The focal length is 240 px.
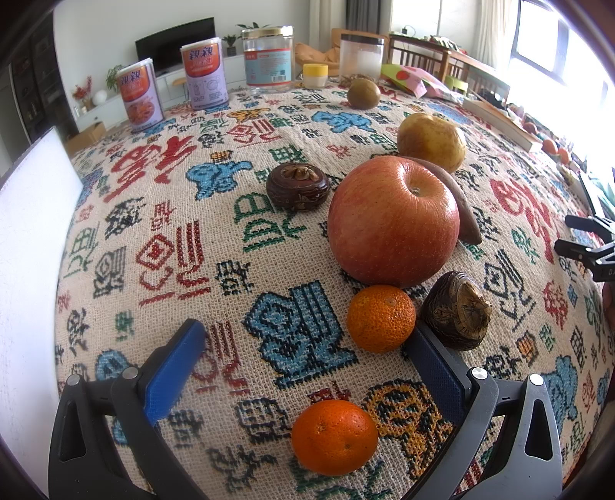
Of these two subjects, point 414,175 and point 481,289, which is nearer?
point 414,175

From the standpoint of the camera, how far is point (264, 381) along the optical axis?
95 mm

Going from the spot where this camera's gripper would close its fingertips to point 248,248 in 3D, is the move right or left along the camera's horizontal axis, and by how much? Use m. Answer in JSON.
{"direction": "left", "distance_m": 0.033}

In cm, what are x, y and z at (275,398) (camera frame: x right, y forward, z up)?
(-1.3, 9.0, -6.3)

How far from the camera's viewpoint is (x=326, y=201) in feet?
0.532

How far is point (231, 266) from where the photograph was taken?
0.131 meters

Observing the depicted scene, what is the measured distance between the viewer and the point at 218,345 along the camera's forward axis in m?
0.104

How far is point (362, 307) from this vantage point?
3.84 inches

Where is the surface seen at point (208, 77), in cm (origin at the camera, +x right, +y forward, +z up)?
(-14.2, 25.6, 26.1)

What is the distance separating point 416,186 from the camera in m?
0.097

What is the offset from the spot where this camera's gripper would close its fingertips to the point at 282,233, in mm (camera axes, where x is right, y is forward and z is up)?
(-13, 15, 47)

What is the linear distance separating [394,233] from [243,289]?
0.081 m

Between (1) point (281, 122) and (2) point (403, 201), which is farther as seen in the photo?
(1) point (281, 122)

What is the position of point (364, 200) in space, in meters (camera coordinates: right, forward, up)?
(0.024, 0.093, 0.022)

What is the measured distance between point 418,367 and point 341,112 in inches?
11.88

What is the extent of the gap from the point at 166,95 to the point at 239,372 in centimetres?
269.6

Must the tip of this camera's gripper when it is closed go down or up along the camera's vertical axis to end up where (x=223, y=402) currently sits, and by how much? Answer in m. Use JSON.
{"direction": "down", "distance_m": 0.032}

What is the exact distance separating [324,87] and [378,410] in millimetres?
459

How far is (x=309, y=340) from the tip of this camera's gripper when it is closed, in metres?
0.025

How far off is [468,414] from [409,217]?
74mm

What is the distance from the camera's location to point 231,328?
109mm

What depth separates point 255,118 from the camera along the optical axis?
0.258 m

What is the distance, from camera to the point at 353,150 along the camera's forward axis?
20.6 centimetres

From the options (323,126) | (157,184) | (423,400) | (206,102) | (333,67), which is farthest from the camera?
(333,67)

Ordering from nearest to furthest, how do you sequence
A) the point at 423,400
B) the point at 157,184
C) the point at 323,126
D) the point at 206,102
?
the point at 423,400
the point at 157,184
the point at 323,126
the point at 206,102

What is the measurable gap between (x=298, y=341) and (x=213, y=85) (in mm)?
364
